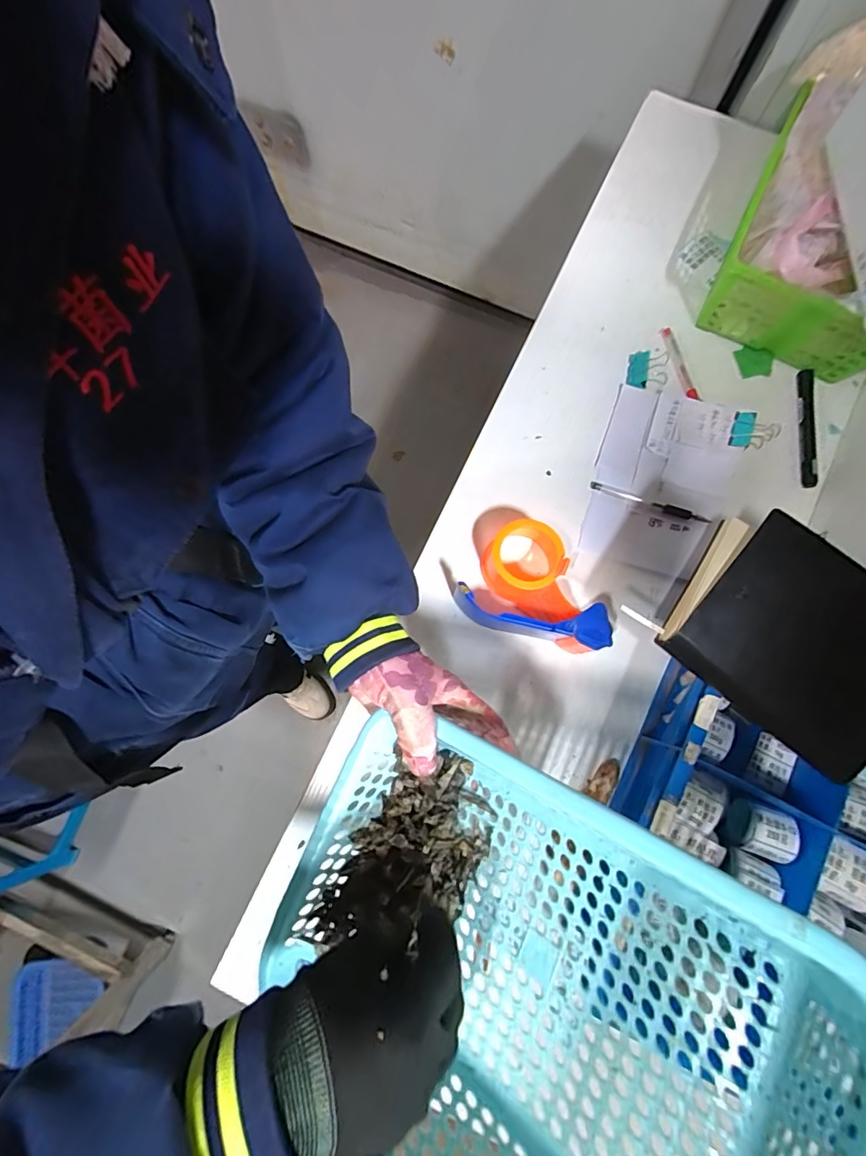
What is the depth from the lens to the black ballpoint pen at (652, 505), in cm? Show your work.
Edges: (589, 487), (712, 522)
Actual size parallel to the image plane ≈ 14.8 cm
Size in pixels = √((712 - 589)² + (522 - 487)²) = 128 px
Focal length ≈ 480 px
Distance = focal length · actual size / size in pixels = 480 · 14.8 / 128 = 55.5 cm
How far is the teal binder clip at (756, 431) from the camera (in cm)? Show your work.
Edges: (730, 430), (780, 430)
Actual size parallel to the image plane ≈ 5.9 cm
Size in pixels = 780 - 730 = 50 px
Distance = focal length · actual size / size in pixels = 480 · 5.9 / 50 = 56.6 cm
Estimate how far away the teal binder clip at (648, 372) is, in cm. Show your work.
Edges: (625, 371), (668, 371)
Actual size parallel to the image plane ≈ 5.2 cm
Size in pixels = 668 - 625 = 43 px
Distance = focal length · actual size / size in pixels = 480 · 5.2 / 43 = 58.0 cm
